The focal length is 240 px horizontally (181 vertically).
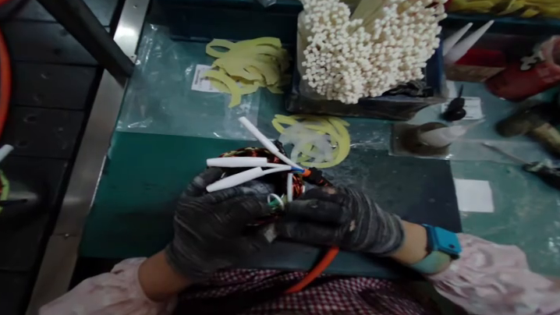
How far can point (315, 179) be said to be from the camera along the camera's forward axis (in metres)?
0.263

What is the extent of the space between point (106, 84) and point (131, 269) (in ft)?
1.143

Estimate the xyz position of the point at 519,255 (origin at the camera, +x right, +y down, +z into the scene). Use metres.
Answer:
(0.242, 0.135, 0.273)

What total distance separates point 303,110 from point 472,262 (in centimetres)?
30.9

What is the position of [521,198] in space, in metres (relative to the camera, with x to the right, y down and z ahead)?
(0.344, 0.082, 0.397)

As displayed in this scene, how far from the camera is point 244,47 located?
0.405 m

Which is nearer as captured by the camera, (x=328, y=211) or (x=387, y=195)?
(x=328, y=211)

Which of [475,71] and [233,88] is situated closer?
[233,88]

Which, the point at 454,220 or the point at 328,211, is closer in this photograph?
the point at 328,211

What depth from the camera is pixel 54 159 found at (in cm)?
31.5

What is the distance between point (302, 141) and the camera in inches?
14.60

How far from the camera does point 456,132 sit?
34.0 centimetres

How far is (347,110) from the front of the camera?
1.277ft

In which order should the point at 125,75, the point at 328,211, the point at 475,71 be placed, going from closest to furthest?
the point at 328,211
the point at 125,75
the point at 475,71

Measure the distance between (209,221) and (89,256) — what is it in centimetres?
22.7

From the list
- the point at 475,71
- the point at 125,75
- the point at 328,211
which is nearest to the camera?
the point at 328,211

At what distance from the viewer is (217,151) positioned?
35.7 centimetres

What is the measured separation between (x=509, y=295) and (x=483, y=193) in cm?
23.6

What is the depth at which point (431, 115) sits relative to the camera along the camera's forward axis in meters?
0.428

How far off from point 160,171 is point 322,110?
263 millimetres

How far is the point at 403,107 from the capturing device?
391mm

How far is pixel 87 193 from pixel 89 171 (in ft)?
0.138

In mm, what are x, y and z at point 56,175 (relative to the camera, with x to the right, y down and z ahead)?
(-319, 33, 308)
